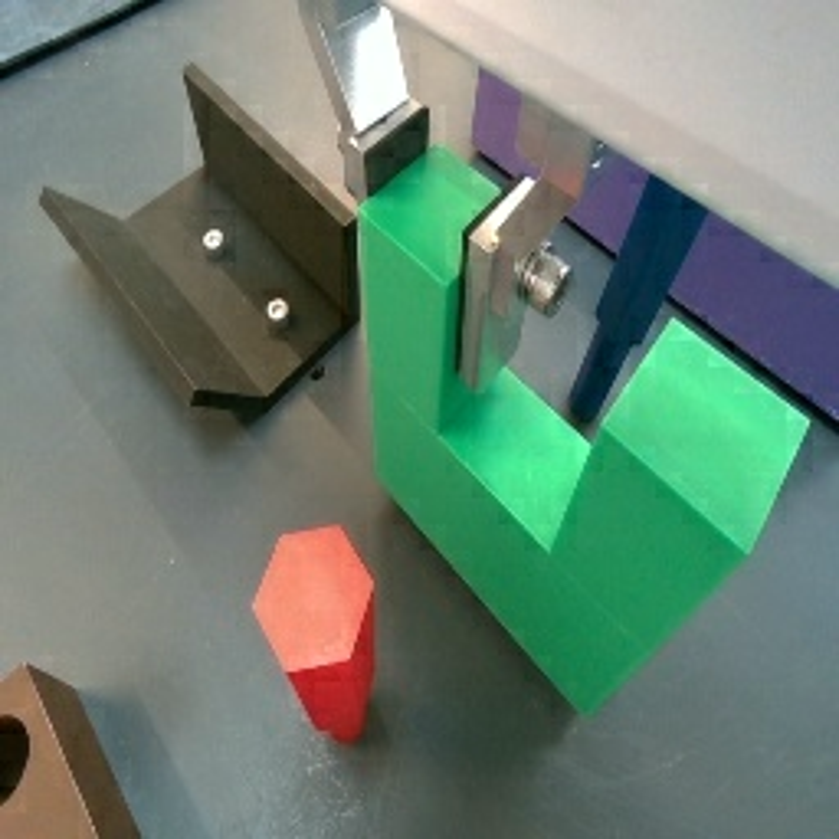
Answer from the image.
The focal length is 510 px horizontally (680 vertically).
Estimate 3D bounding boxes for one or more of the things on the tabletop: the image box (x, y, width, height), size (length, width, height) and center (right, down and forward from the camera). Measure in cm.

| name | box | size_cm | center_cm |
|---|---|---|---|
| red hexagonal block | [252, 524, 122, 217] | [2.1, 1.9, 10.0] | [-2.2, 5.2, 13.7] |
| black metal bracket | [39, 66, 318, 344] | [11.8, 8.5, 4.9] | [-9.9, -5.8, 23.2] |

